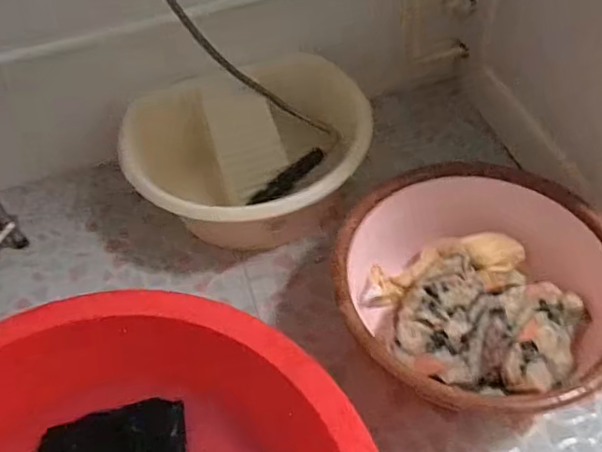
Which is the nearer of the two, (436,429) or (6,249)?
(436,429)

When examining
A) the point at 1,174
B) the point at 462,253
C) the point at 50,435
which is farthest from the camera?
the point at 1,174

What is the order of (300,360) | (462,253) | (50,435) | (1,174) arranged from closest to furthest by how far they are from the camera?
(300,360)
(50,435)
(462,253)
(1,174)

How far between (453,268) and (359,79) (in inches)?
19.05

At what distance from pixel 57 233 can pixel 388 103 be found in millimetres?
708

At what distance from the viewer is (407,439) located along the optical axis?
80.1cm

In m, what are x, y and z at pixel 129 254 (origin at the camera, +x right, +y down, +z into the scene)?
(-0.310, 0.052, 1.019)

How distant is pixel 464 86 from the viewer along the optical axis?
1.135 m

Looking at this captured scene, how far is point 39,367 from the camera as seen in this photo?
804mm

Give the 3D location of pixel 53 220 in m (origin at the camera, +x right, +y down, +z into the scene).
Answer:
(-0.472, -0.010, 1.074)

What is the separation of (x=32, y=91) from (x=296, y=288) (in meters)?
0.577

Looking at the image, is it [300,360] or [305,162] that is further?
[305,162]

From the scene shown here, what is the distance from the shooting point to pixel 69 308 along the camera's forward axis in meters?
0.806

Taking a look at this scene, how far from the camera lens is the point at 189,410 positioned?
2.554 feet

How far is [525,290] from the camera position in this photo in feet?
2.759

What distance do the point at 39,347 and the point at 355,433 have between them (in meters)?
0.474

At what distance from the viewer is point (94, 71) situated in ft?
3.486

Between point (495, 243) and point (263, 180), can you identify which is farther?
point (263, 180)

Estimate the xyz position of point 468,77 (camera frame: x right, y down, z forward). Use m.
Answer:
(0.335, -0.296, 1.125)

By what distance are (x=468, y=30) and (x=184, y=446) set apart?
35.40 inches

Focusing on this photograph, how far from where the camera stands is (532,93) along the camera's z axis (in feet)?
3.294

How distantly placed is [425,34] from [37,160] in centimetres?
78.0

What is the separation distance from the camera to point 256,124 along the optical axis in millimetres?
1060
